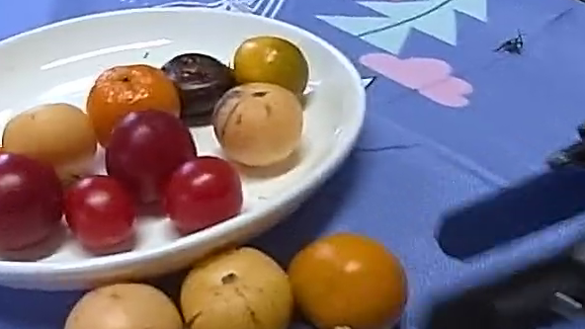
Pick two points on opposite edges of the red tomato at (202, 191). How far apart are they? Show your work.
Actual span ≈ 3.2 cm
Edge pixels: (164, 206), (239, 178)
Span in pixels = sqrt((239 - 164)^2 + (206 - 178)^2) = 80 px
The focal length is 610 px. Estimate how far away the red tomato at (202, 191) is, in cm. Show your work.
Depth = focal length * actual span / span in pixels = 610 * 3.2 / 80 = 24.4 cm
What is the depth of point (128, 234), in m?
0.228
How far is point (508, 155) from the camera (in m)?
0.317
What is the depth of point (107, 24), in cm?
37.2
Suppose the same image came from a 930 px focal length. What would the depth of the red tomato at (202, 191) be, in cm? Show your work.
Depth = focal length * actual span / span in pixels = 930 * 3.2 / 80 = 37.2 cm
